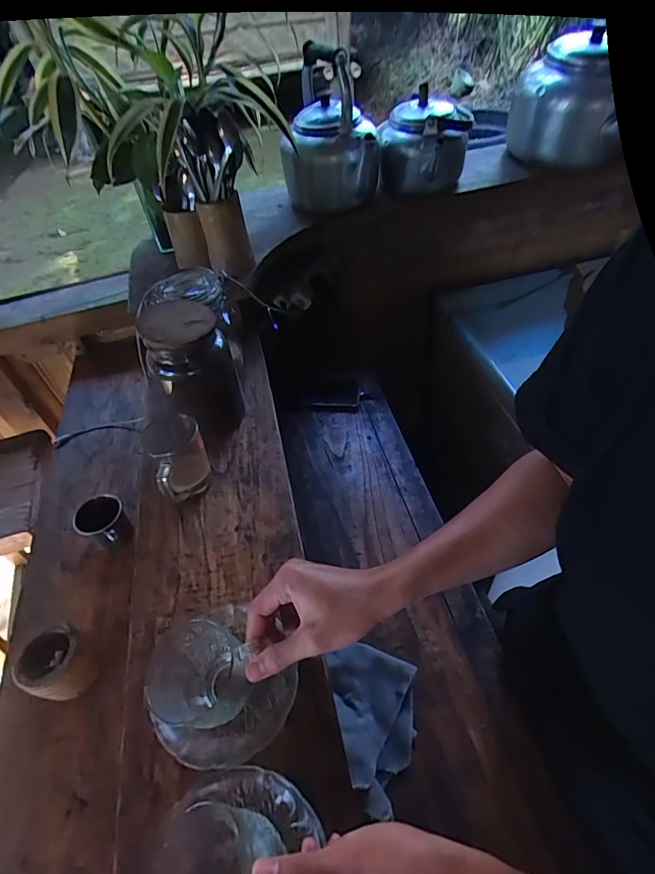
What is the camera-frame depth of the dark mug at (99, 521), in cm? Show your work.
Opposite edges: (72, 525), (132, 525)
Physical span across the line of sight ≈ 9.5 cm
Span in pixels = 132 - 72 = 60 px
Focal length ≈ 450 px
Distance = focal length × physical span / span in pixels = 450 × 9.5 / 60 = 71.2 cm
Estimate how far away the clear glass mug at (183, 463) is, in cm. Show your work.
Opposite edges: (178, 414), (201, 493)
Physical span across the line of sight ≈ 10.1 cm
Span in pixels = √((201 - 178)² + (493 - 414)²) = 82 px
Distance = focal length × physical span / span in pixels = 450 × 10.1 / 82 = 55.4 cm
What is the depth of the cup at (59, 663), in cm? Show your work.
Opposite edges: (10, 670), (97, 670)
Physical span across the line of sight ≈ 11.1 cm
Span in pixels = 97 - 10 = 87 px
Distance = focal length × physical span / span in pixels = 450 × 11.1 / 87 = 57.4 cm
